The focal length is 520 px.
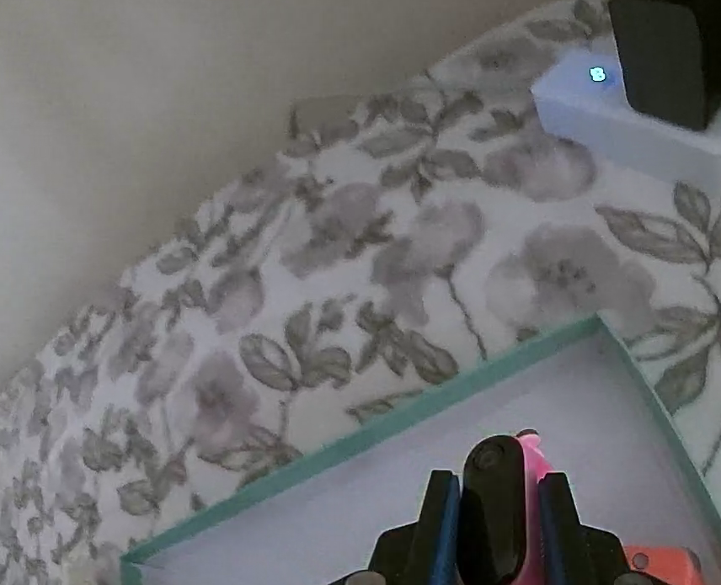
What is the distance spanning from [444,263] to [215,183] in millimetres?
295

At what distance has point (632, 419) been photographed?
16.7 cm

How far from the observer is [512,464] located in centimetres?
10.8

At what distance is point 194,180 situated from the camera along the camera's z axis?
467mm

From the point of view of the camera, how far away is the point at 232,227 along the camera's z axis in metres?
0.399

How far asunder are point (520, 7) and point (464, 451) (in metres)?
0.354

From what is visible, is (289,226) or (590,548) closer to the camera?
(590,548)

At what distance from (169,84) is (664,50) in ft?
1.234

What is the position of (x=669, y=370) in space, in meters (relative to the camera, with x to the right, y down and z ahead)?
(0.117, 0.029, 0.171)

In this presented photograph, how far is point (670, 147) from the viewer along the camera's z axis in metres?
0.197

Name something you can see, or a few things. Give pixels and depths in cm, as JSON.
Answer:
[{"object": "pink watch", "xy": [505, 549], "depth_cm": 9.2}]

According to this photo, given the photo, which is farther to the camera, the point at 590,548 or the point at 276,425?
the point at 276,425

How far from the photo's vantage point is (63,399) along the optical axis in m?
0.460

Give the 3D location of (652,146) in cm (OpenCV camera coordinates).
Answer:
(13.0, -7.2, 20.6)

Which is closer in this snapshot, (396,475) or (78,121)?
(396,475)

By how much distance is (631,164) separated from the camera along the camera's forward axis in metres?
0.226

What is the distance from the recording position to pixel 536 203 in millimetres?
248

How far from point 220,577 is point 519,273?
21.9 cm
